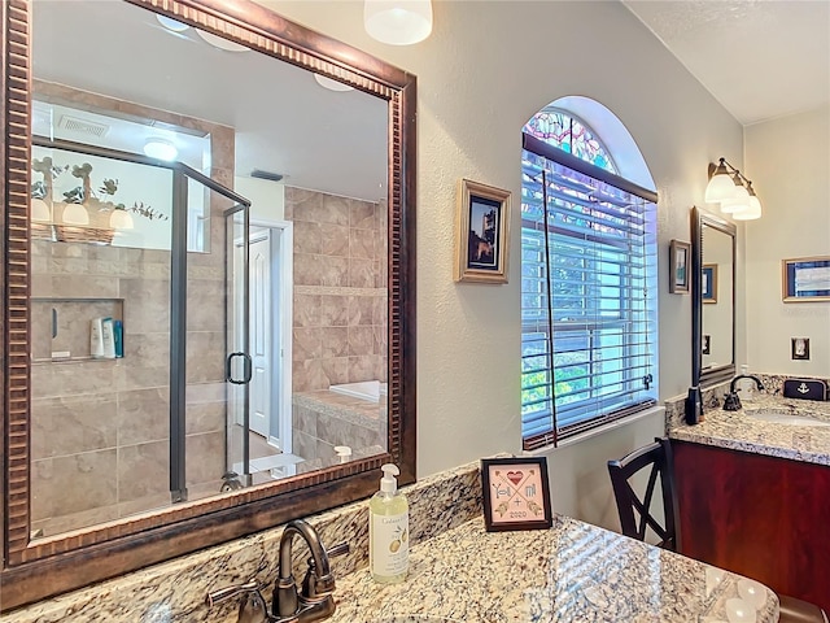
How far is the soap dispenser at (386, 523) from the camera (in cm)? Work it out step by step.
Edge pixels: (389, 463), (388, 583)
Real span ≈ 23.3 cm
Span in pixels = √((389 − 388)² + (583 − 463)²) = 120 px
Focal length ≈ 510 px
Depth = focal length × real span / span in pixels = 510 × 23.3 / 120 = 99.0 cm
